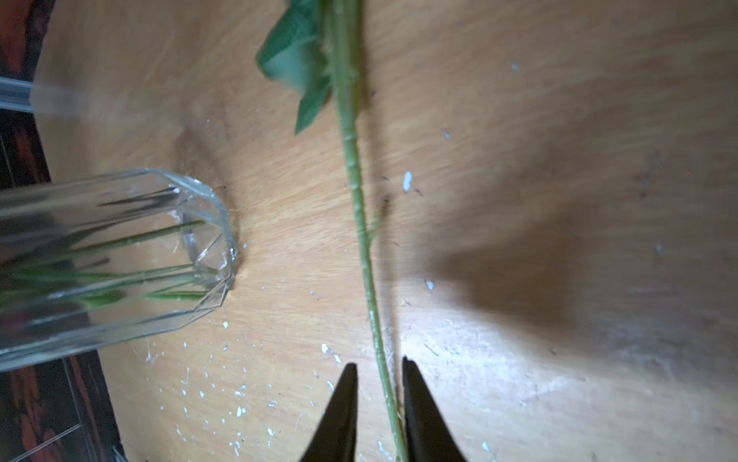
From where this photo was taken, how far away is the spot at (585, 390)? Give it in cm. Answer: 9.2
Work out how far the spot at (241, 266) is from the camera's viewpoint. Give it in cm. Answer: 19.7
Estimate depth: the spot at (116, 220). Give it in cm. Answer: 15.3
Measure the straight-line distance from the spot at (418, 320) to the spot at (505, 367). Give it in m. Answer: 0.039
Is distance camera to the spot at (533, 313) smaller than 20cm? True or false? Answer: True.
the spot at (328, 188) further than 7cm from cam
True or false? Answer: True.
